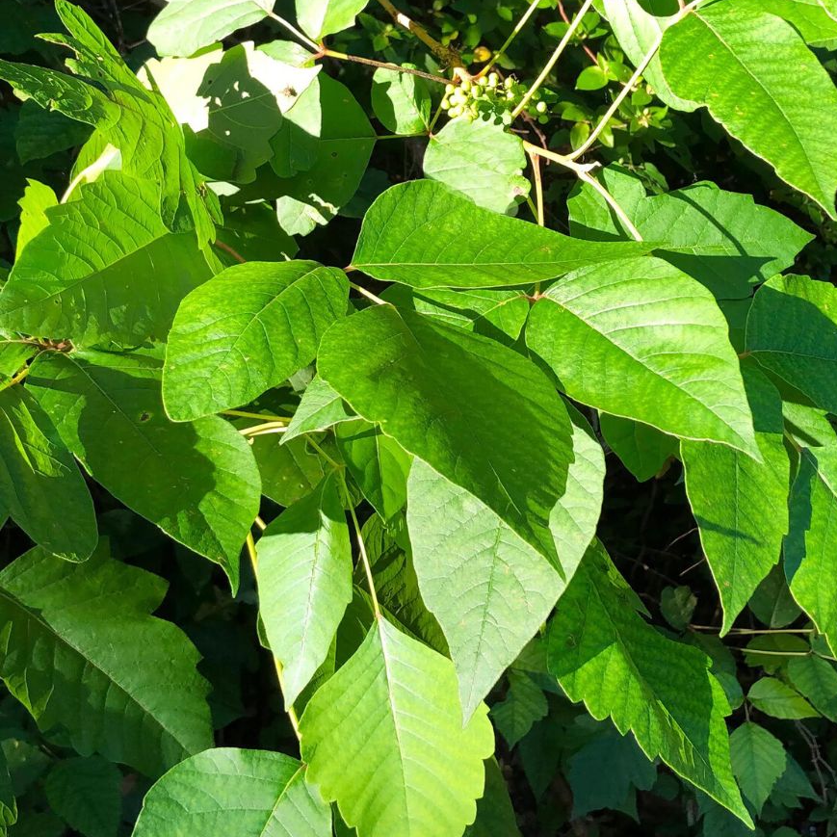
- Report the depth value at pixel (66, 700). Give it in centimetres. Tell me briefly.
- Depth: 54.7 cm.
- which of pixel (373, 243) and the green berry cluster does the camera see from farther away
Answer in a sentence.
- It's the green berry cluster.
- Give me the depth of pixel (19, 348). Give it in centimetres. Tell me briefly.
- About 47.1 cm from the camera.
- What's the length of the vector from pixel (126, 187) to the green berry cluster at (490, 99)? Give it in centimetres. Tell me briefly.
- Approximately 19.3 cm.
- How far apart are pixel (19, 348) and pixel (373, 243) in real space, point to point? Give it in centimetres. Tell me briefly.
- 11.5 cm
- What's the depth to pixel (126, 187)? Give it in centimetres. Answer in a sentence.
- I'd say 46.5 cm.
